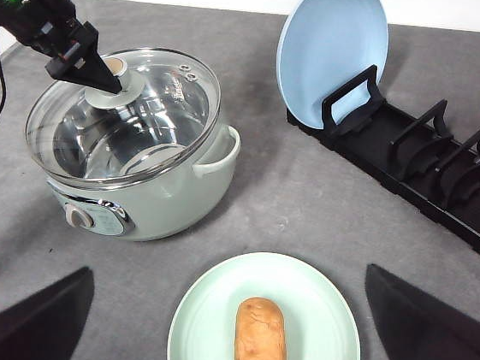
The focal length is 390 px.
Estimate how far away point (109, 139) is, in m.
0.570
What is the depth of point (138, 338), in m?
0.452
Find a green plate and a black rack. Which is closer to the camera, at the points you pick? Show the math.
Green plate: at (322, 339), depth ≈ 41.1 cm
Black rack: at (417, 160), depth ≈ 51.4 cm
Depths: 41.1 < 51.4
Answer: green plate
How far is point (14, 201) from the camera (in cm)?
61.3
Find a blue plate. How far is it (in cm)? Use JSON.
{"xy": [334, 37], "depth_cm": 54.9}
